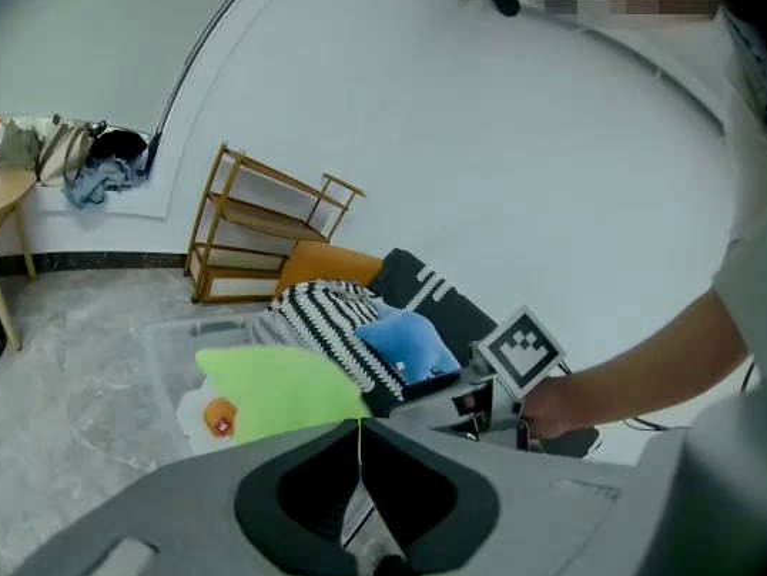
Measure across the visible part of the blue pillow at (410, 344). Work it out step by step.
Physical size ≈ 18.4 cm
Edge pixels: (392, 365), (431, 323)
Size in the image = √((431 − 392)² + (365 − 323)²) = 57 px
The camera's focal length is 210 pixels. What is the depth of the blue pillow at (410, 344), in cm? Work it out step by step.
Distance = focal length × physical size / size in the image = 210 × 18.4 / 57 = 67.8 cm
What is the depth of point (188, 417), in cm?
49.0
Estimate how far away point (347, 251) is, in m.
0.892
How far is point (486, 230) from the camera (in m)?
0.969
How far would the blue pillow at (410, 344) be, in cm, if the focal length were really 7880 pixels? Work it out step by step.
Distance = focal length × physical size / size in the image = 7880 × 18.4 / 57 = 2543.7 cm
